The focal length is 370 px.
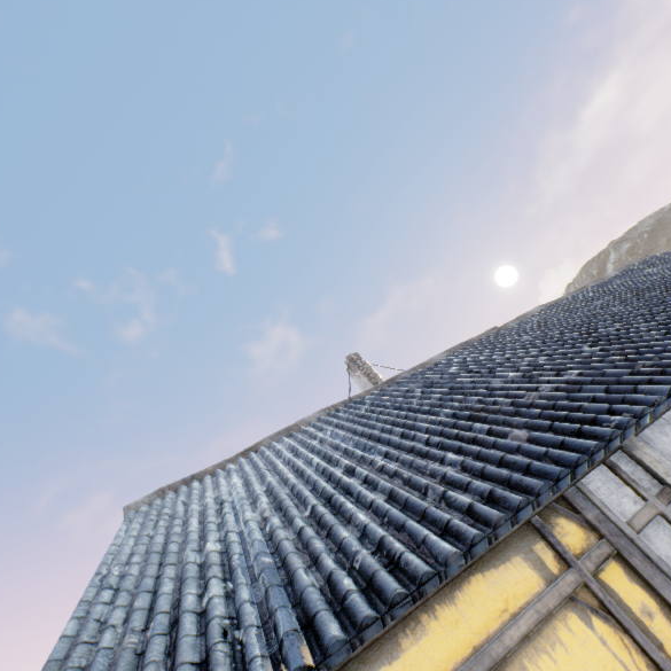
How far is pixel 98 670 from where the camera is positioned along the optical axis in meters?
2.20

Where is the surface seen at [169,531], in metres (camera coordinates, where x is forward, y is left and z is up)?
(4.09, 1.87, -2.22)

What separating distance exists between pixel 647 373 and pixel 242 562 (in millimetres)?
3775

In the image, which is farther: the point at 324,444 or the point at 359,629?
the point at 324,444

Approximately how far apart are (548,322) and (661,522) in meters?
4.54

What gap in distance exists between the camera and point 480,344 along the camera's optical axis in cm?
738

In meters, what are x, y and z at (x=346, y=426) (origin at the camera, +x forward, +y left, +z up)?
(5.22, -0.16, -1.31)

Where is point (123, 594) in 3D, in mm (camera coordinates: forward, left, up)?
(2980, 1749, -2147)

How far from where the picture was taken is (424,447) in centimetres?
345

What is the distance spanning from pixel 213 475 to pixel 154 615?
3318 mm

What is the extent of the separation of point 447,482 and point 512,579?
0.71 meters

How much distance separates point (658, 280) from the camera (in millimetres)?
6859

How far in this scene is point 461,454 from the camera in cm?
316

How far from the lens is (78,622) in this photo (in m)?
2.87

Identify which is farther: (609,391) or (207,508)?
(207,508)

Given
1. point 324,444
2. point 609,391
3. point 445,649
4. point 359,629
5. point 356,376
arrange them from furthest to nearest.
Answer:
1. point 356,376
2. point 324,444
3. point 609,391
4. point 445,649
5. point 359,629

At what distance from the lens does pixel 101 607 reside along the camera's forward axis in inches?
115

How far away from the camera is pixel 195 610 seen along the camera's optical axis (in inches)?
95.7

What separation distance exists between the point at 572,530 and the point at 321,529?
73.9 inches

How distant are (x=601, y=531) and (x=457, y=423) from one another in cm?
140

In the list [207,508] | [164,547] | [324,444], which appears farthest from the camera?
[324,444]

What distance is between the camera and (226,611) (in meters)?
2.32

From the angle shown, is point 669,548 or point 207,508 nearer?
point 669,548
